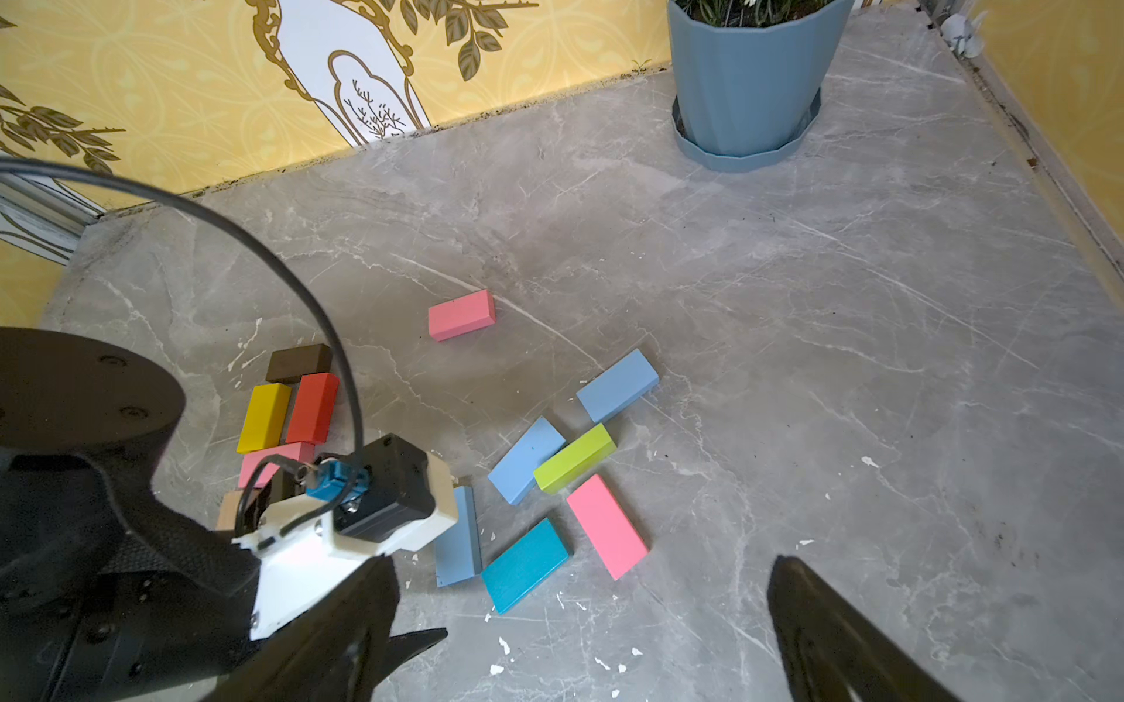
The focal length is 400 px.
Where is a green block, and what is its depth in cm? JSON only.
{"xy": [579, 457], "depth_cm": 28.0}
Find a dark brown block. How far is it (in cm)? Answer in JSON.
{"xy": [298, 361], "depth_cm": 38.1}
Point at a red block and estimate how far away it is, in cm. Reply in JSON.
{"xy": [310, 420], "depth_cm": 34.6}
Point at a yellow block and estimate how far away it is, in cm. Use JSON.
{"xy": [259, 437], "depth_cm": 35.6}
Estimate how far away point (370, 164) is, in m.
0.504
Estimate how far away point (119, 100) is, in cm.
48.5
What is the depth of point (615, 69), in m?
0.478
